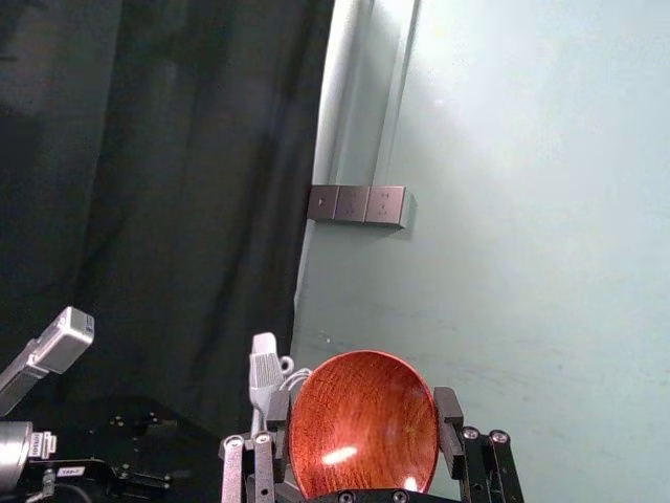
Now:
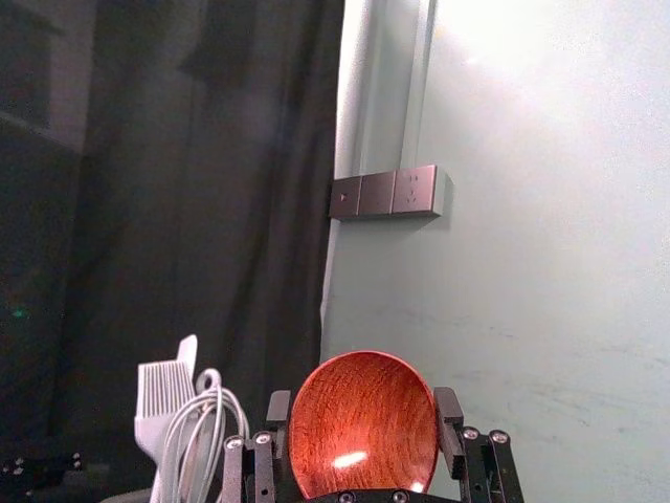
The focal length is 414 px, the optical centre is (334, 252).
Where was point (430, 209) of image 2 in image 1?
[398, 222]
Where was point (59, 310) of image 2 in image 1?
[70, 292]
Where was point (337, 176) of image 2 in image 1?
[315, 182]
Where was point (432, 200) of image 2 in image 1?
[400, 215]
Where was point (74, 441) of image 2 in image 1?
[80, 408]
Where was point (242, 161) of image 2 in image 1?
[235, 163]
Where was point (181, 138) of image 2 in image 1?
[184, 140]
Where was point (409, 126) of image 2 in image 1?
[382, 146]
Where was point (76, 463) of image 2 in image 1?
[154, 419]
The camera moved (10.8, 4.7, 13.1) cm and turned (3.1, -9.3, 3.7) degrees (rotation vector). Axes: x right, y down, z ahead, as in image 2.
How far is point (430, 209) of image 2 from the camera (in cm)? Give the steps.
Match in image 1: (398, 222)
Lens distortion: small
Corrected for the turn = (398, 222) rotated by (-3.1, 9.3, -3.7) degrees = (467, 237)
Shift in x = 467 - 430 = 37 px
Pixels from centre = 467 - 334 = 133 px
Depth = (focal length · move right - pixels from centre · move ahead) / shift = (414 · 10.8 - 133 · 13.1) / 37 = (4471.2 - 1742.3) / 37 = 2728.9 / 37 = 73.8 cm
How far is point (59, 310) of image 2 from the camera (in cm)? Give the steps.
Match in image 1: (70, 292)
Lens distortion: small
Corrected for the turn = (70, 292) rotated by (-3.1, 9.3, -3.7) degrees = (158, 324)
Shift in x = 158 - 59 = 99 px
Pixels from centre = 158 - 334 = -176 px
Depth = (focal length · move right - pixels from centre · move ahead) / shift = (414 · 10.8 - (-176) · 13.1) / 99 = (4471.2 - (-2305.6)) / 99 = 6776.8 / 99 = 68.5 cm
